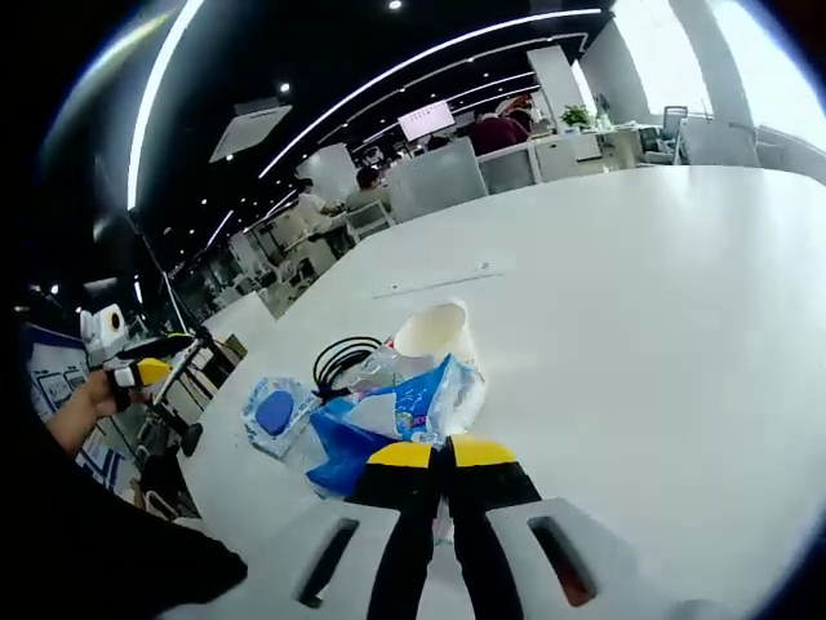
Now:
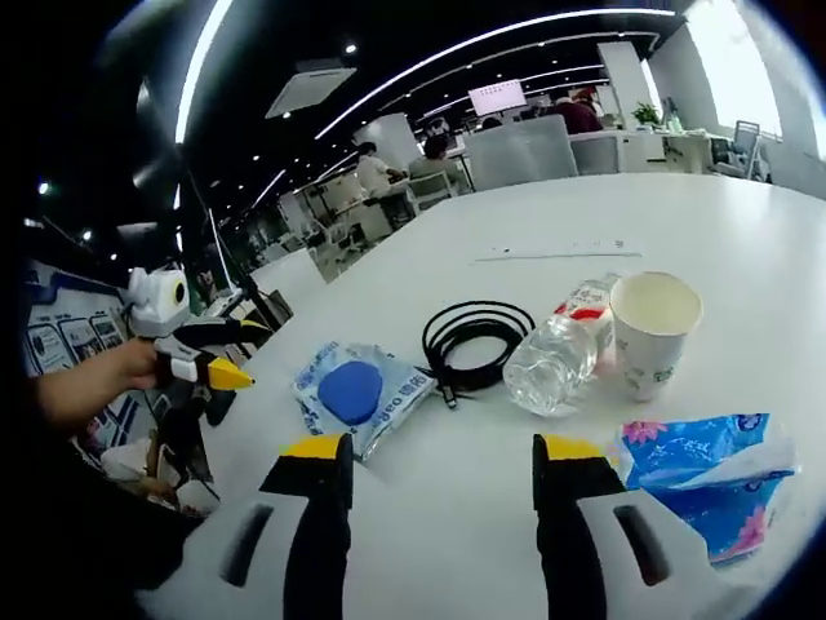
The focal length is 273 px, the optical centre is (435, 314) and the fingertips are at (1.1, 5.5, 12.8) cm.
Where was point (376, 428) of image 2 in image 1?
[286, 435]
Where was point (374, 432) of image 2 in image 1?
[285, 437]
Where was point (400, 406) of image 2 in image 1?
[297, 417]
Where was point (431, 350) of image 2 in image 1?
[321, 378]
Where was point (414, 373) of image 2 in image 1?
[309, 395]
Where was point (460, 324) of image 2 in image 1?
[340, 357]
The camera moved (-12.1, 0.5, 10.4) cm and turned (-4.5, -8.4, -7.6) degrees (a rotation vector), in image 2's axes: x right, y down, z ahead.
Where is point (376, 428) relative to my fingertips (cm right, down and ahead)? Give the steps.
In image 1: (286, 435)
Lens distortion: too large to triangulate
Depth by eye ≈ 24.3 cm
Right of the camera ≈ -5.7 cm
Down from the camera ≈ 11.1 cm
Offset = (right, down, depth) − fingertips = (-5.7, 11.1, 24.3) − (1.1, 5.5, 12.8) = (-6.8, 5.6, 11.5) cm
Between the fingers? no
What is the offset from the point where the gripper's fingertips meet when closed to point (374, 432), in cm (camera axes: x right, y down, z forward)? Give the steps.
In image 1: (285, 437)
Lens distortion: too large to triangulate
Depth by eye ≈ 24.2 cm
Right of the camera ≈ -5.9 cm
Down from the camera ≈ 11.4 cm
Offset = (right, down, depth) − fingertips = (-5.9, 11.4, 24.2) − (1.1, 5.5, 12.8) = (-7.0, 5.9, 11.4) cm
Between the fingers? no
